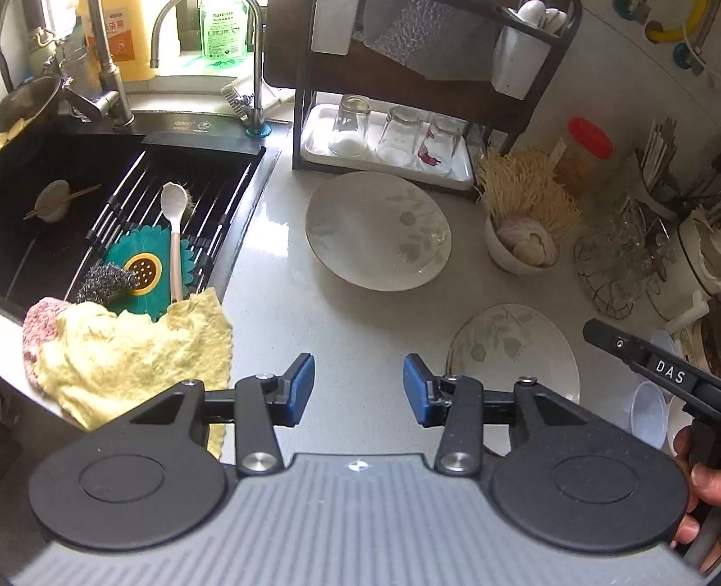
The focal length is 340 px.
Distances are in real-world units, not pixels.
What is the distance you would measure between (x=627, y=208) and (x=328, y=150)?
512 mm

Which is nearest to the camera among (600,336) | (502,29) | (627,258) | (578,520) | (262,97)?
(578,520)

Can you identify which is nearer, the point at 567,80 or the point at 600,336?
the point at 600,336

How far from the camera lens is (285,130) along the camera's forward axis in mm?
517

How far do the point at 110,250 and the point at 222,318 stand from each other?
284 millimetres

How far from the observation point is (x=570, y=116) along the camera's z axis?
46.9 cm

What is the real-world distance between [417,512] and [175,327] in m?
0.376

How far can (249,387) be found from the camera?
9.4 cm

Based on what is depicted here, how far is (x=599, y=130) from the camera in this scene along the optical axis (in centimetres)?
44.4

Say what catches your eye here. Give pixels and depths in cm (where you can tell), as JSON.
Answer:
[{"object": "deep plate", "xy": [379, 230], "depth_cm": 44.4}, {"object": "rack", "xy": [406, 90], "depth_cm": 42.8}, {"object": "yellow cloth", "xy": [131, 356], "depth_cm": 29.7}, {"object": "small bowl", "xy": [51, 198]}, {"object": "flat plate", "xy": [514, 347], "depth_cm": 38.8}]

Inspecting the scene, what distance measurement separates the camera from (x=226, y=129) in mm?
503

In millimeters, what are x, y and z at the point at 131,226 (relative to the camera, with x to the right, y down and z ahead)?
(-386, -95, 469)

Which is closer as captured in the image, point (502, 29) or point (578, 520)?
point (578, 520)

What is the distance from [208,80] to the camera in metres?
0.515

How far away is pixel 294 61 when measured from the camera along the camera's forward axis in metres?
0.386

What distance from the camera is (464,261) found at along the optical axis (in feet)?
1.474

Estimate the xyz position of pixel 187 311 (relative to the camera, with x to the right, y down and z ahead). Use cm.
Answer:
(-20.2, 3.4, 35.8)

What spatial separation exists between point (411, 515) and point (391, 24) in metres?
0.399
